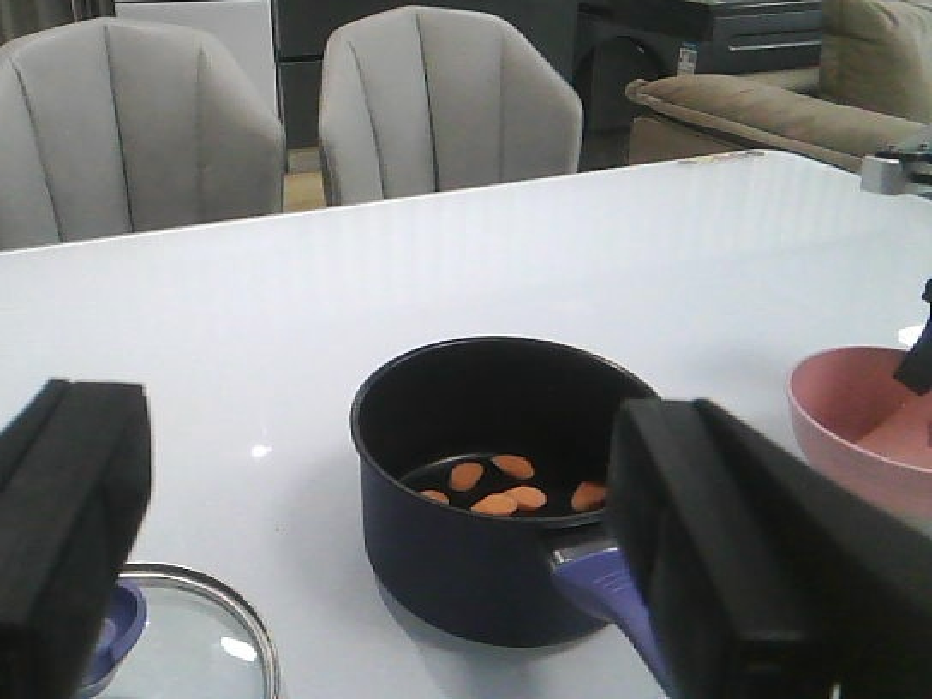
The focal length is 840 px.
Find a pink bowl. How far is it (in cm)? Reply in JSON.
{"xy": [842, 391], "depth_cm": 55.7}
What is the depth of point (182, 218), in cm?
140.7
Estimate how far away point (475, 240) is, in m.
0.90
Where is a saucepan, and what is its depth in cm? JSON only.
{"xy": [514, 408], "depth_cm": 53.3}
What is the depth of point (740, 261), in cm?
84.5
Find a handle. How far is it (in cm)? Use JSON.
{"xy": [595, 579], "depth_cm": 34.3}
